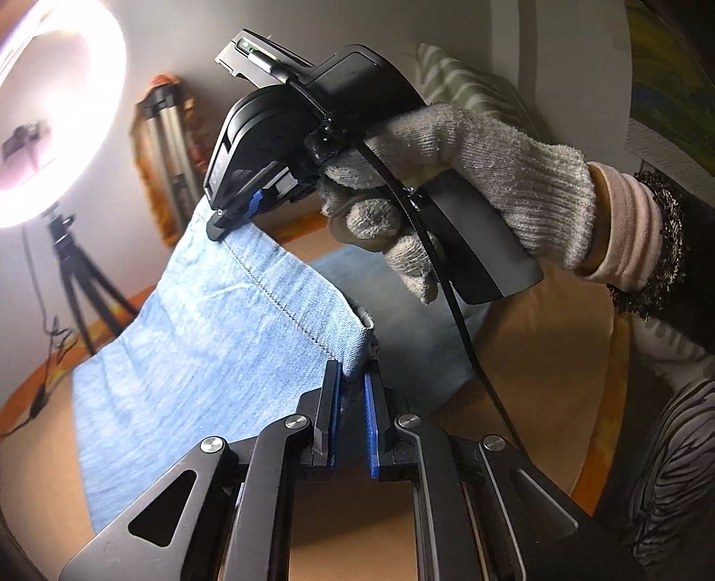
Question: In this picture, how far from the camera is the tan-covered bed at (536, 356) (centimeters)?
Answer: 20.4

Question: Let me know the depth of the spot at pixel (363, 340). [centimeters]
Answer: 12.1

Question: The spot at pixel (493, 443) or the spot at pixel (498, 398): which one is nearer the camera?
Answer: spot at pixel (493, 443)

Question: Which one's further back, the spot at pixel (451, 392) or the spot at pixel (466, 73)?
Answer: spot at pixel (466, 73)

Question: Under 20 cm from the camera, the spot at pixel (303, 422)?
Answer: Yes

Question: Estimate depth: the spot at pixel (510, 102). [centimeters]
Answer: 38.6

